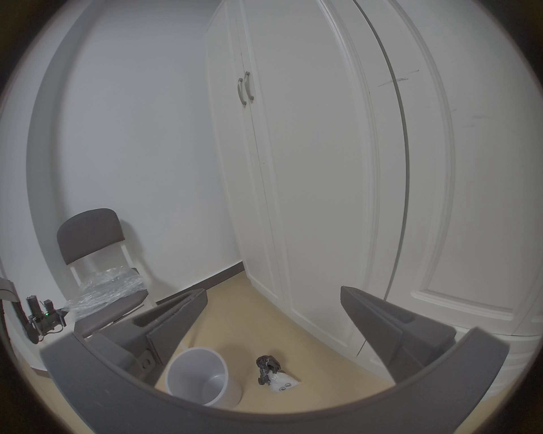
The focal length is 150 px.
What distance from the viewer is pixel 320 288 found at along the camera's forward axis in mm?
423

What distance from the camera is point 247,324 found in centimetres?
69.7

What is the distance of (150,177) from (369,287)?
1102 mm

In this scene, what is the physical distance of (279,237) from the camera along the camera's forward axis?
20.13 inches

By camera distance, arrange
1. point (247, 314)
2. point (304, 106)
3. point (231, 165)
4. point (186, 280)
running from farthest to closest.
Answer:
1. point (186, 280)
2. point (247, 314)
3. point (231, 165)
4. point (304, 106)

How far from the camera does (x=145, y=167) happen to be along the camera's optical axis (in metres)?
0.664

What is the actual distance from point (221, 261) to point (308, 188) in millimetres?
962

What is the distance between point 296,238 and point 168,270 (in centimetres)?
90.9

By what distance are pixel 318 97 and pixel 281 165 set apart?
7.64 inches

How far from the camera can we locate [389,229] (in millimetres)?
221

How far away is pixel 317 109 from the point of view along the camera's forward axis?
0.253 m

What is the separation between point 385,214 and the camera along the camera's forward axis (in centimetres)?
22.1

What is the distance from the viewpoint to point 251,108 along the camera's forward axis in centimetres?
40.1

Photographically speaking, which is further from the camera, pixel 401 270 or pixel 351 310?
pixel 401 270

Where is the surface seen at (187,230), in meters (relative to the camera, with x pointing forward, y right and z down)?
(0.885, -0.553, 0.090)

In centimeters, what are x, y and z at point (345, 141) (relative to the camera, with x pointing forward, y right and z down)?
(23.8, 13.9, -14.1)

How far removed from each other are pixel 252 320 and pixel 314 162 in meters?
0.849

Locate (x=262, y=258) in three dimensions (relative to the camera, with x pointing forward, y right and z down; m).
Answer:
(0.680, -0.043, 0.197)

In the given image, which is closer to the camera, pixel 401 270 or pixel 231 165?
pixel 401 270

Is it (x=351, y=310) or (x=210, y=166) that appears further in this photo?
(x=210, y=166)

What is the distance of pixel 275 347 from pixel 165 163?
1.167 m

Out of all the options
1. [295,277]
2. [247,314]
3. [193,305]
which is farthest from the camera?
[247,314]

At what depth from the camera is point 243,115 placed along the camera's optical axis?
44.8 centimetres
